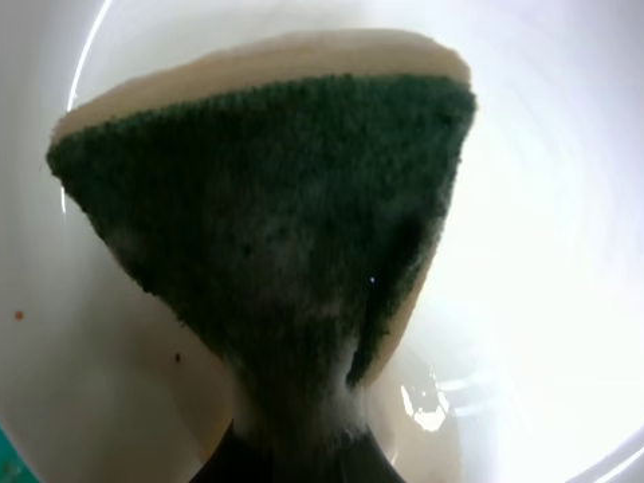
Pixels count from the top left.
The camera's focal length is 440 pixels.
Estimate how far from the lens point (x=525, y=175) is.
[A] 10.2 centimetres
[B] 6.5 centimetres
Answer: A
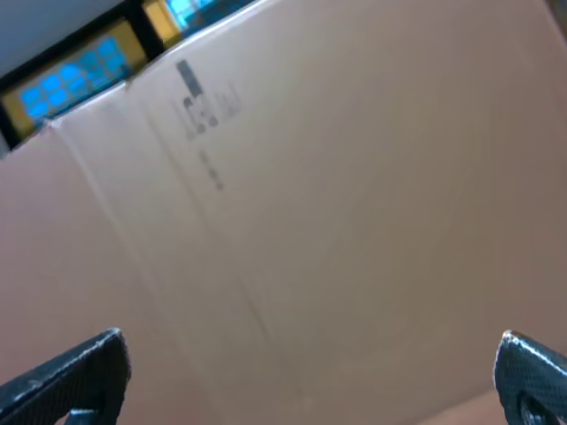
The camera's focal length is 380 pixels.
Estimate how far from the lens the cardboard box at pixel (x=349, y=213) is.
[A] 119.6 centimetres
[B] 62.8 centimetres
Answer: B
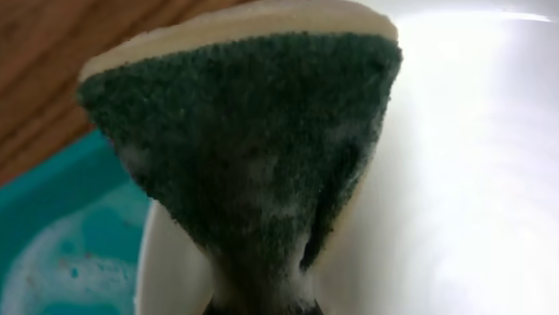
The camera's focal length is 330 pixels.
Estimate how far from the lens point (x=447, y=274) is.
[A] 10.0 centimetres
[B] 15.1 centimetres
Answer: A
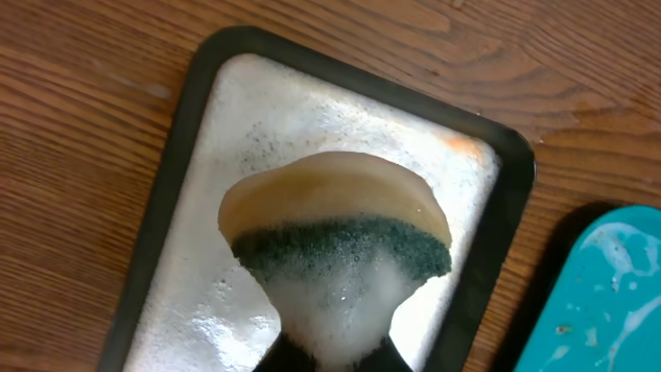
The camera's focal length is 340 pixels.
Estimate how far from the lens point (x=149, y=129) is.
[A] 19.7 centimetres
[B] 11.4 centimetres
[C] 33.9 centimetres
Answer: A
